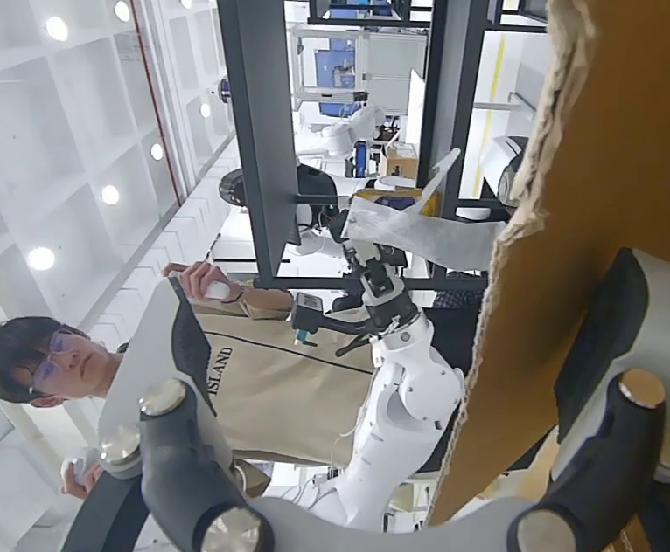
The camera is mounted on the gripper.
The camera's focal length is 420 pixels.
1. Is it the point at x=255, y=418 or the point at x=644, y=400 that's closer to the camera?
point at x=644, y=400
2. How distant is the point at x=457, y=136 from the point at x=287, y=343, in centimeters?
56.4
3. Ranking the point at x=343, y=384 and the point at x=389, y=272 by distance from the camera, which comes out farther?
point at x=343, y=384
